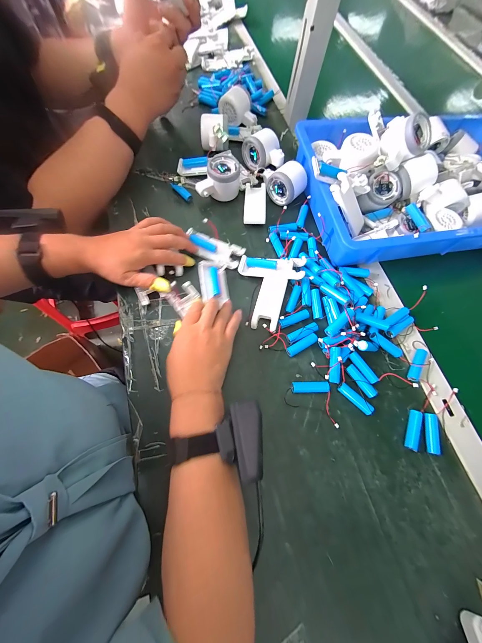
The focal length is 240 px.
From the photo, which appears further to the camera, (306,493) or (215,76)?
(215,76)

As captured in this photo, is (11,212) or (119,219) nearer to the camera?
(11,212)

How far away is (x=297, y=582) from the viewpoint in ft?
0.847

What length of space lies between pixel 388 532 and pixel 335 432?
0.390 ft

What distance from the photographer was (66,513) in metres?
0.202

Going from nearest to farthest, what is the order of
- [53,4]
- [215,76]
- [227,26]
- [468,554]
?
[468,554] < [215,76] < [227,26] < [53,4]

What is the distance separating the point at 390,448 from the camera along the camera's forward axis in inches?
12.46

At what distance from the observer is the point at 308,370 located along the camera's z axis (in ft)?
1.140

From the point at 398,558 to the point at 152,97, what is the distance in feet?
2.462

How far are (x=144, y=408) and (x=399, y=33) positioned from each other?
1.557m

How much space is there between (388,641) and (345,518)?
10.8cm

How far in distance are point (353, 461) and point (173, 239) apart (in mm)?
403

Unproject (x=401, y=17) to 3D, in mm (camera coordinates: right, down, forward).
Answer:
(593, -1125, 875)

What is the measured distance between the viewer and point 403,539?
0.913ft

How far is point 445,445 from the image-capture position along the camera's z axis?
1.054ft

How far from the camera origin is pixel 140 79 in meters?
0.381

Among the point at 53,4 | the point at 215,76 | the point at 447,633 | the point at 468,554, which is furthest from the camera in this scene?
the point at 53,4

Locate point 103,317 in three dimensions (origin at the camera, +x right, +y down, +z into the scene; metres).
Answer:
(-0.559, -0.014, 0.961)

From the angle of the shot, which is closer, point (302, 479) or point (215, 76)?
point (302, 479)

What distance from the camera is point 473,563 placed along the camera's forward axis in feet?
0.893

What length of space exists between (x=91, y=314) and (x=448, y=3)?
1.773m

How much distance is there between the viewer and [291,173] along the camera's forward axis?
0.427 meters

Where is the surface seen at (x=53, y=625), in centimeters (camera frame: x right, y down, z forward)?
(-12.0, 19.4, 15.1)
